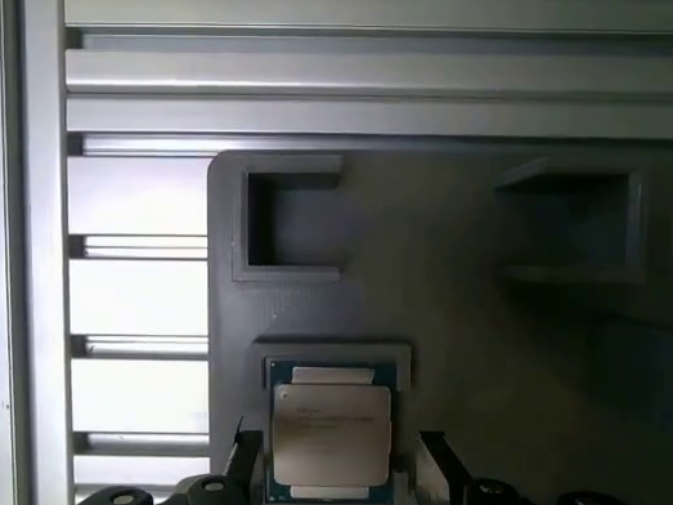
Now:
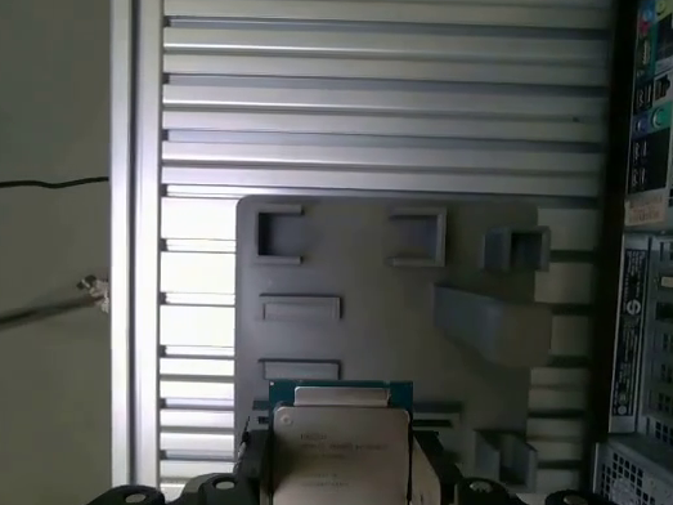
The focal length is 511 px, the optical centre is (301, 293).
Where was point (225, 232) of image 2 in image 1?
[187, 219]
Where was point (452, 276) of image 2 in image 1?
[614, 296]
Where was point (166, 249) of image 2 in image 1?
[82, 254]
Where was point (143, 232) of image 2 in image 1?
[37, 223]
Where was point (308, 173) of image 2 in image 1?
[340, 107]
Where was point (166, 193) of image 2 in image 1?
[80, 152]
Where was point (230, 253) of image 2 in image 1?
[198, 258]
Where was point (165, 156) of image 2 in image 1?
[73, 82]
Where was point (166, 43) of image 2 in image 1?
out of view
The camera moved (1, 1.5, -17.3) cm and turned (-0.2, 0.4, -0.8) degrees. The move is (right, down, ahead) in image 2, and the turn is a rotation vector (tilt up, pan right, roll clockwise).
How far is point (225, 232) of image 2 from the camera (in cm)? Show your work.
Same point in image 1: (187, 219)
Lens distortion: small
With the camera's turn undone = (187, 219) rotated by (0.2, -0.4, 0.8) degrees = (184, 215)
Disparity in x = 184 - 225 = -41 px
Pixels from centre = 184 - 301 = -117 px
Depth = (focal length * move right - pixels from centre * move ahead) / disparity = (511 * 1 - (-117) * (-17.3)) / (-41) = (511 - 2024.1) / (-41) = -1513.1 / (-41) = 36.9 cm
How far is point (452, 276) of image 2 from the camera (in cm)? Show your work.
Same point in image 1: (614, 296)
Lens distortion: small
With the camera's turn undone = (614, 296) rotated by (0.2, -0.4, 0.8) degrees = (609, 299)
Disparity in x = 609 - 452 = 157 px
Pixels from centre = 609 - 301 = 308 px
Depth = (focal length * move right - pixels from centre * move ahead) / disparity = (511 * 1 - 308 * (-17.3)) / 157 = (511 - (-5328.4)) / 157 = 5839.4 / 157 = 37.2 cm
